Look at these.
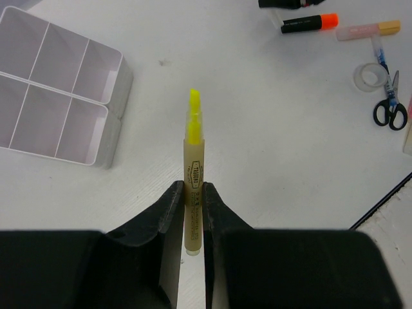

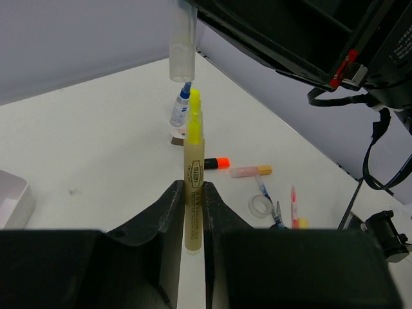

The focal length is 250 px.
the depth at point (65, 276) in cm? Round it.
3 cm.
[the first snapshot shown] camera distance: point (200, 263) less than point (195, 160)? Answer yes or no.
No.
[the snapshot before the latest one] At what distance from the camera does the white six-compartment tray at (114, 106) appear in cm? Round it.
The depth is 41 cm.
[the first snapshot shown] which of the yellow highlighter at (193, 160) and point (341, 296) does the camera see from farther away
The yellow highlighter at (193, 160).
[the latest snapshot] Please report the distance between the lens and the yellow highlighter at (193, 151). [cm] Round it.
The yellow highlighter at (193, 151) sits about 13 cm away.
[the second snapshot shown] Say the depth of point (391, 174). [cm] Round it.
73 cm from the camera.
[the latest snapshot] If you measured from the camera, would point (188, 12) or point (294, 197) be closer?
Point (188, 12) is nearer.
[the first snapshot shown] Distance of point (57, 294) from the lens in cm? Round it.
It's about 3 cm away.
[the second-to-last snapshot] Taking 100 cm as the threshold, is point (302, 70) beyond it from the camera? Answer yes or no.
No.
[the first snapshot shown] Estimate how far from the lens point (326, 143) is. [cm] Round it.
About 45 cm.
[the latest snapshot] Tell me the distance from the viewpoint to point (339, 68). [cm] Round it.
12 cm.
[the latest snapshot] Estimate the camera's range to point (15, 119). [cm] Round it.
51 cm, roughly.
